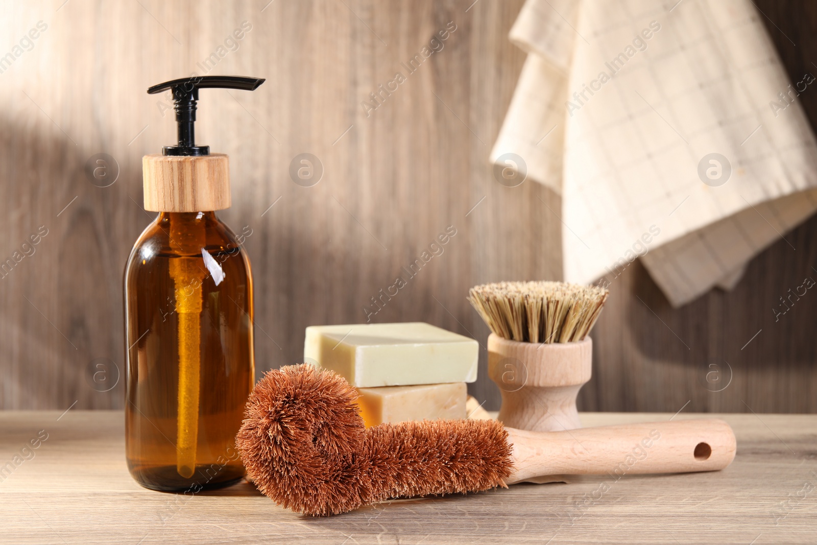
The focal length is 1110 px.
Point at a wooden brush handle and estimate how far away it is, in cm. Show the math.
Position in the image: (623, 449)
Endpoints: (512, 456), (735, 443)
Size in pixels = sqrt((735 - 512)^2 + (456 - 443)^2) = 223 px
True size ≈ 11.3 cm
Depth = focal length * true size / size in pixels = 1110 * 11.3 / 223 = 56.2 cm
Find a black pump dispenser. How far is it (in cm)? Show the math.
Position in the image: (190, 106)
Endpoints: (162, 153), (222, 76)
Size in pixels = sqrt((222 - 162)^2 + (153 - 76)^2) = 98 px
True size ≈ 4.8 cm
Depth = focal length * true size / size in pixels = 1110 * 4.8 / 98 = 54.4 cm
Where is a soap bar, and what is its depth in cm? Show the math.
Position in the image: (392, 353)
Endpoints: (304, 347), (477, 358)
Size in pixels = sqrt((477 - 304)^2 + (358 - 347)^2) = 173 px
True size ≈ 8.9 cm
Depth = focal length * true size / size in pixels = 1110 * 8.9 / 173 = 57.1 cm
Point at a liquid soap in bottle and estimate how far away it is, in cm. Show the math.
Position in the image: (187, 314)
Endpoints: (184, 488), (194, 79)
Size in pixels = sqrt((194 - 184)^2 + (488 - 79)^2) = 409 px
True size ≈ 20.2 cm
Depth = focal length * true size / size in pixels = 1110 * 20.2 / 409 = 54.8 cm
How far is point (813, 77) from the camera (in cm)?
70.1
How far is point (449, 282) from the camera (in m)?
0.73
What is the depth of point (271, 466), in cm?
50.9
